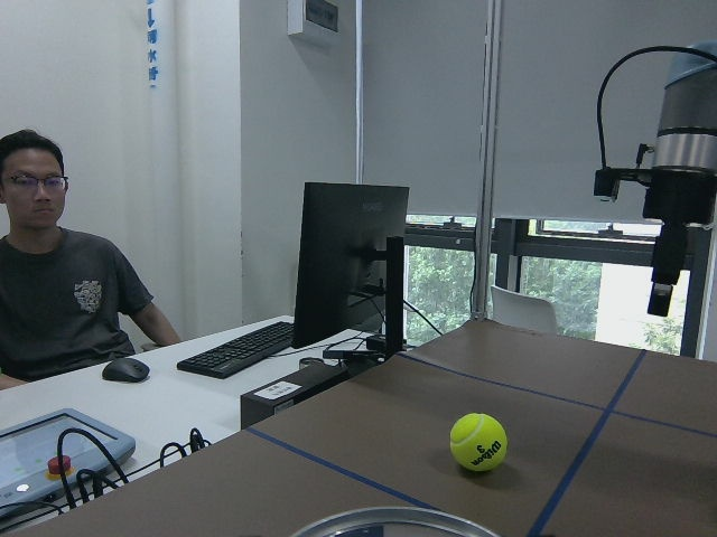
the surface at 348,511 camera depth	0.54 m
shallower of the surface at 120,443 and the surface at 203,347	the surface at 120,443
depth reading for the surface at 93,129	2.24 m
nearer the camera, the surface at 304,262 or the surface at 545,190	the surface at 304,262
the surface at 165,374 range from camera	1.20 m
